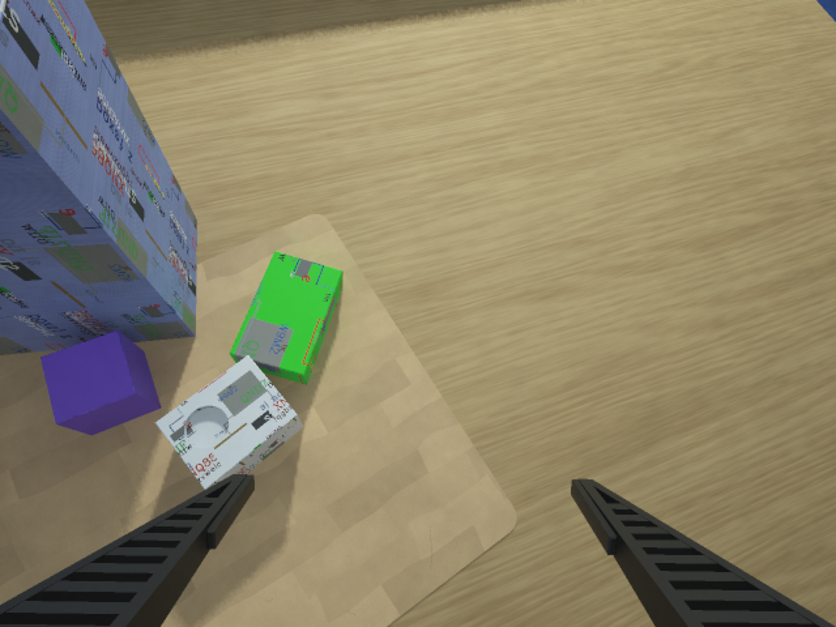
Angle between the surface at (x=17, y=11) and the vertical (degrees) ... 0
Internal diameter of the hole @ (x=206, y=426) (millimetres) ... 29
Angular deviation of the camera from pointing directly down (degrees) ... 24
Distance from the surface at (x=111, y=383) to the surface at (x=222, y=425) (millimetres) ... 80
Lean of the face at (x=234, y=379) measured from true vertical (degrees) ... 90
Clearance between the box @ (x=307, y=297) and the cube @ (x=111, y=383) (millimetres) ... 63
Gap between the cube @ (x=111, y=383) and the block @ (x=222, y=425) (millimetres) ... 25
